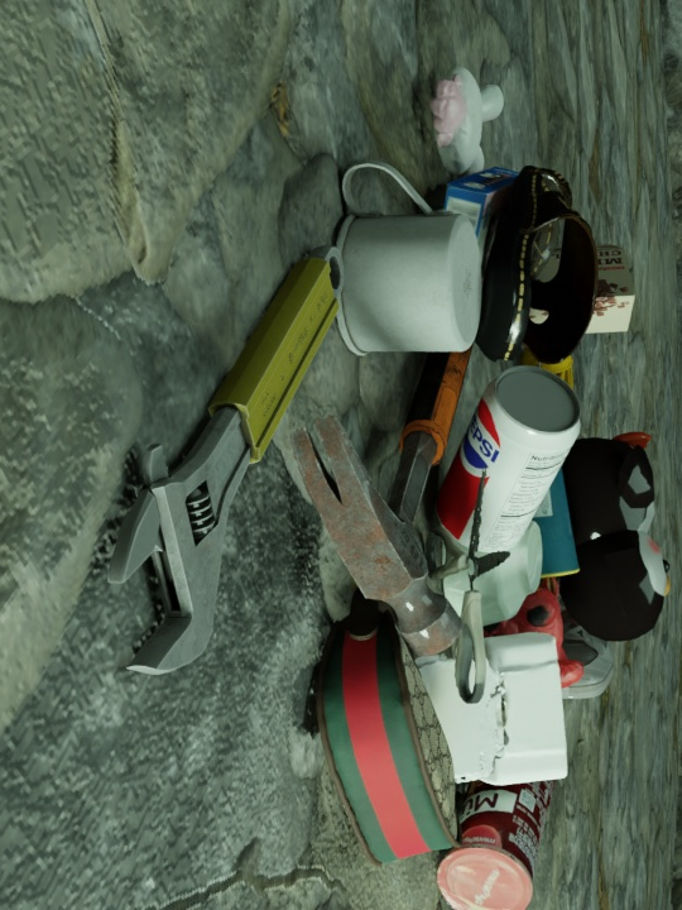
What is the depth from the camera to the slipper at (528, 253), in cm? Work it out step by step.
Edges: (550, 169), (533, 357)
Actual size across the line of sight ≈ 13.4 cm
Size in the image = sqrt((550 - 533)^2 + (357 - 169)^2) = 189 px
Focal length ≈ 1160 px
Distance from the camera = focal length * actual size / size in the image = 1160 * 13.4 / 189 = 82.2 cm
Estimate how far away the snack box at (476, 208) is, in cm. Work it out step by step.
Edges: (518, 172), (484, 254)
Actual size across the line of sight ≈ 6.7 cm
Size in the image = sqrt((518 - 484)^2 + (254 - 172)^2) = 89 px
Distance from the camera = focal length * actual size / size in the image = 1160 * 6.7 / 89 = 87.3 cm
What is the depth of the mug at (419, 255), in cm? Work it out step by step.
Edges: (379, 162), (379, 353)
Actual size across the line of sight ≈ 11.2 cm
Size in the image = 353 - 162 = 191 px
Distance from the camera = focal length * actual size / size in the image = 1160 * 11.2 / 191 = 68.0 cm
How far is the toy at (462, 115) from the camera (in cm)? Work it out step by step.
Edges: (464, 68), (464, 175)
Actual size across the line of sight ≈ 7.9 cm
Size in the image = 175 - 68 = 107 px
Distance from the camera = focal length * actual size / size in the image = 1160 * 7.9 / 107 = 85.6 cm
